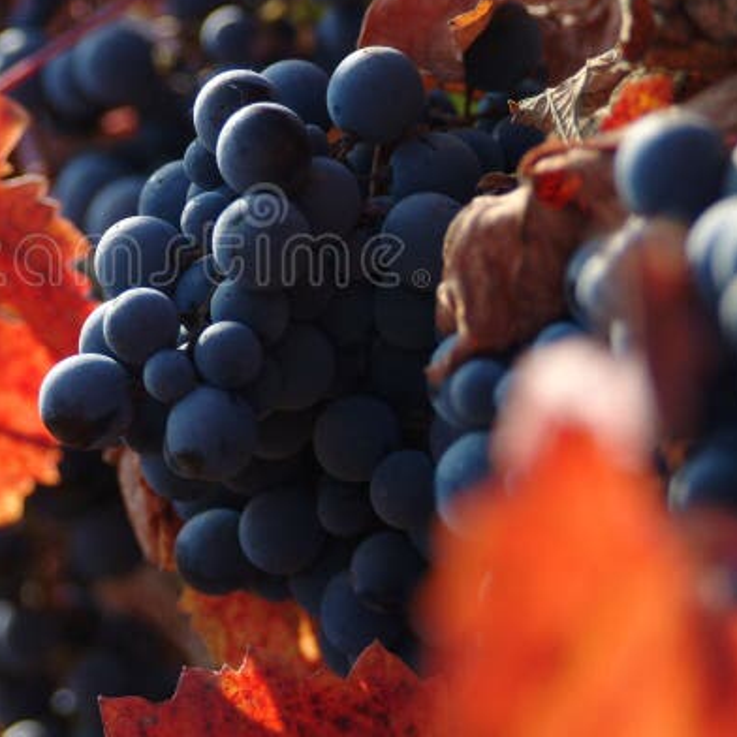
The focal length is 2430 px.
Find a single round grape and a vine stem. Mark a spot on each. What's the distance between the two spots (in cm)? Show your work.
Single round grape: at (670, 166), depth ~ 29.4 cm
Vine stem: at (130, 0), depth ~ 44.9 cm
Offset across the image ~ 7.5 cm
Depth offset = 44.9 - 29.4 = 15.5 cm
Total distance = sqrt(offset across the image**2 + depth offset**2) = sqrt(7.5**2 + 15.5**2) = 17.2 cm
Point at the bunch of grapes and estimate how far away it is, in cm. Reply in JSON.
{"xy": [288, 335], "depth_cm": 35.0}
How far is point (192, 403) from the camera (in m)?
0.341
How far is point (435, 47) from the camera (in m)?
0.371
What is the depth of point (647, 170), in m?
0.295
